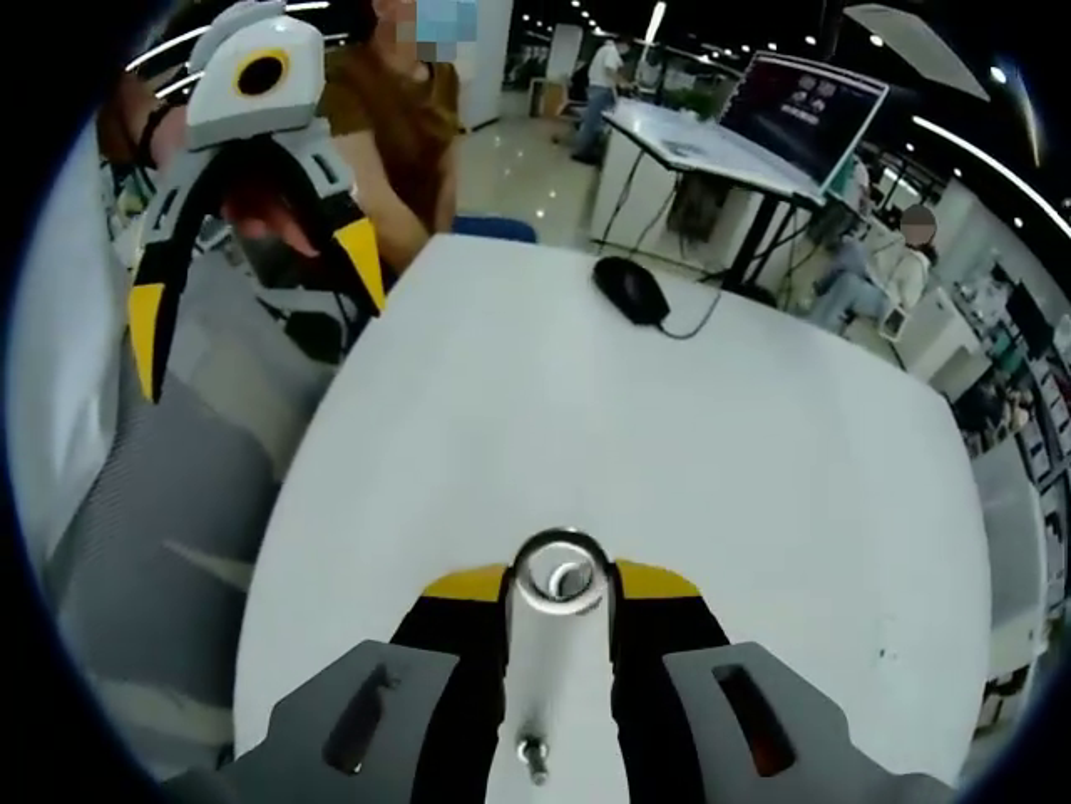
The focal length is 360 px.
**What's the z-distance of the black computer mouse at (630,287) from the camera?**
36.8 centimetres

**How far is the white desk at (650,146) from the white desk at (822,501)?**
44.4 centimetres

